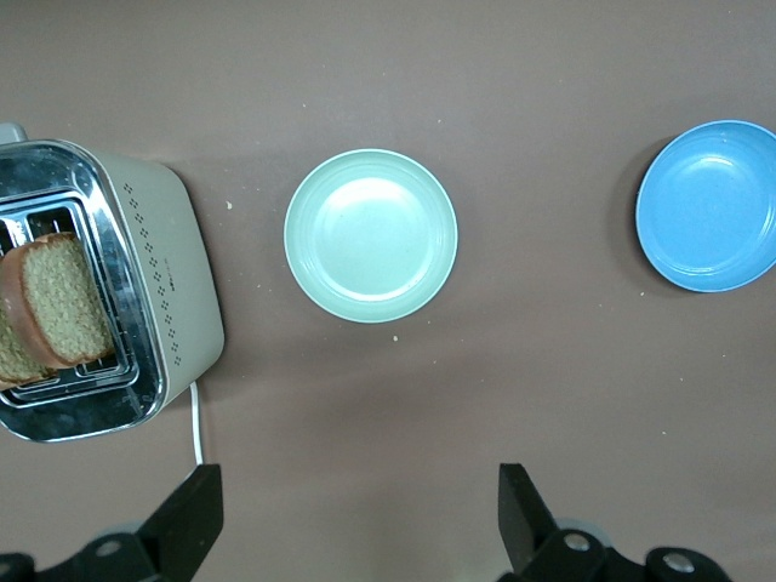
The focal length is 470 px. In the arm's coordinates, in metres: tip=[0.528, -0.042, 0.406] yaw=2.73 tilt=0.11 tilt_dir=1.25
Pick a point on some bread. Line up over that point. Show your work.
Bread: at (52, 306)
Where the gripper would land: (379, 282)
Offset right in the image ≈ -0.250 m
Offset up in the image ≈ 0.022 m (measured in the arm's xy plane; from this camera angle, the point appears below the landing spot)
Image right, in the arm's axes = (cos(yaw), sin(yaw)) = (cos(2.73), sin(2.73)) = (-0.916, 0.400)
Image up, in the arm's axes = (-sin(yaw), cos(yaw)) = (-0.400, -0.916)
Move = offset right × image right + offset up × image up = -0.250 × (-0.916, 0.400) + 0.022 × (-0.400, -0.916) = (0.220, -0.120) m
Goal = tip + move = (0.528, -0.042) + (0.220, -0.120) = (0.748, -0.162) m
Length of the move = √(0.220² + (-0.120)²) = 0.251 m
Already lined up (within 0.02 m)? 0.251 ≥ 0.02, so no
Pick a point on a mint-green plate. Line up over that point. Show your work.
Mint-green plate: at (370, 218)
Where the gripper would land: (379, 282)
Offset right in the image ≈ -0.009 m
Offset up in the image ≈ 0.076 m
Image right, in the arm's axes = (cos(yaw), sin(yaw)) = (cos(2.73), sin(2.73)) = (-0.916, 0.400)
Image up, in the arm's axes = (-sin(yaw), cos(yaw)) = (-0.400, -0.916)
Move = offset right × image right + offset up × image up = -0.009 × (-0.916, 0.400) + 0.076 × (-0.400, -0.916) = (-0.022, -0.073) m
Goal = tip + move = (0.528, -0.042) + (-0.022, -0.073) = (0.506, -0.115) m
Length of the move = √((-0.022)² + (-0.073)²) = 0.076 m
Already lined up (within 0.02 m)? 0.076 ≥ 0.02, so no
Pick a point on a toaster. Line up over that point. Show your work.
Toaster: at (127, 209)
Where the gripper would land: (379, 282)
Offset right in the image ≈ -0.209 m
Offset up in the image ≈ 0.094 m
Image right, in the arm's axes = (cos(yaw), sin(yaw)) = (cos(2.73), sin(2.73)) = (-0.916, 0.400)
Image up, in the arm's axes = (-sin(yaw), cos(yaw)) = (-0.400, -0.916)
Move = offset right × image right + offset up × image up = -0.209 × (-0.916, 0.400) + 0.094 × (-0.400, -0.916) = (0.154, -0.170) m
Goal = tip + move = (0.528, -0.042) + (0.154, -0.170) = (0.682, -0.212) m
Length of the move = √(0.154² + (-0.170)²) = 0.229 m
Already lined up (within 0.02 m)? 0.229 ≥ 0.02, so no
